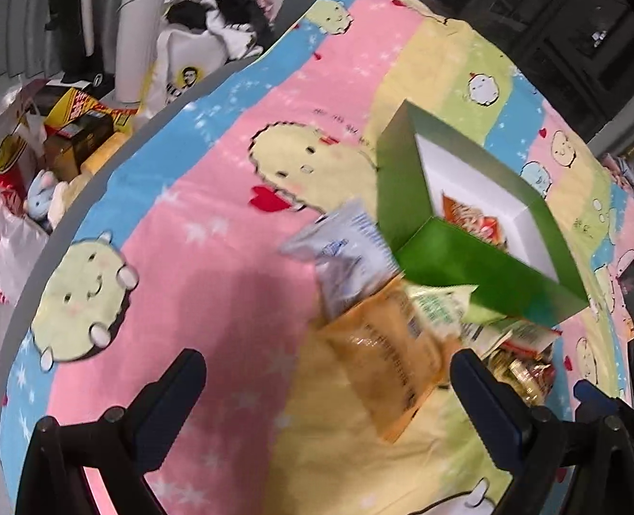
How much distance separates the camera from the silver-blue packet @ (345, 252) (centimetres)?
17.6 centimetres from the camera.
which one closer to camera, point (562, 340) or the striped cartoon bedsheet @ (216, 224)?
Looks like the striped cartoon bedsheet @ (216, 224).
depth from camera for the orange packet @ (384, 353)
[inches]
5.9 inches.
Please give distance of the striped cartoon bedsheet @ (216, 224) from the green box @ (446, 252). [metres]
0.161 metres
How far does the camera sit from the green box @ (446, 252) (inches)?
Depth: 7.9 inches.
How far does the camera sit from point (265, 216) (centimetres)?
About 19.9 centimetres from the camera.
